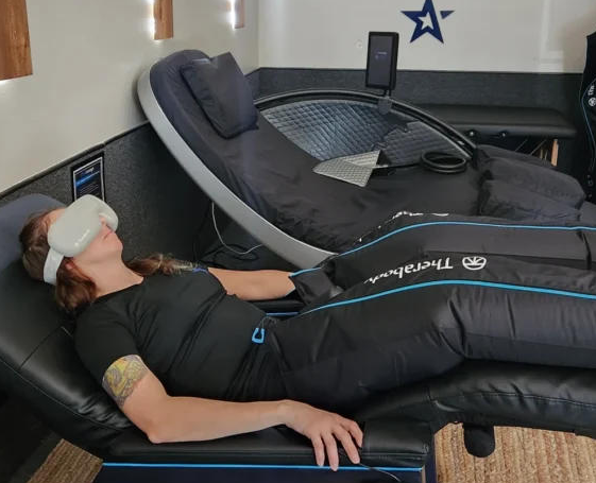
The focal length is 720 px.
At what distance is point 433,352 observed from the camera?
1124mm

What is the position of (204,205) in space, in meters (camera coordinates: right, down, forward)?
(-0.42, -0.16, 3.22)

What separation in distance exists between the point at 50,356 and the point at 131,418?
0.20 metres

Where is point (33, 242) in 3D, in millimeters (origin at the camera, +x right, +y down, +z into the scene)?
(-513, 2, 1393)

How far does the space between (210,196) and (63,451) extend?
35.8 inches

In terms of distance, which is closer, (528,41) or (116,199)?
(116,199)

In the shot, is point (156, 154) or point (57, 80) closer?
point (57, 80)

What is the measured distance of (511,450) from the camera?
1.96 metres

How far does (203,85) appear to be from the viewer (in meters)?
2.48

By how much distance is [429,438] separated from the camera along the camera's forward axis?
3.79 feet

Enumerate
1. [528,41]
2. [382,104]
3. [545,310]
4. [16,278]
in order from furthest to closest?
[528,41] → [382,104] → [16,278] → [545,310]

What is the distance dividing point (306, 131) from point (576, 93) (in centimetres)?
176

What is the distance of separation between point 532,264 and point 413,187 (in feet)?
5.03

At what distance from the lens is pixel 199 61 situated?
8.38 ft

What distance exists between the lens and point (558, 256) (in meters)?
1.48

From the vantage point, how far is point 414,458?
3.71 feet

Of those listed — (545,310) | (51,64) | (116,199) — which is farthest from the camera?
(116,199)

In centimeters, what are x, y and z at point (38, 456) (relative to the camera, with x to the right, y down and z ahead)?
(-67, 55, 186)

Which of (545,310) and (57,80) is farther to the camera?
(57,80)

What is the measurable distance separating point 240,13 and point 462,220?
7.96 ft

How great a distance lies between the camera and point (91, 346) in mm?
1298

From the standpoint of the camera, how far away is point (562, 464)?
1.91 meters

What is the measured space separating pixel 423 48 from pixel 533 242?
2.78 m
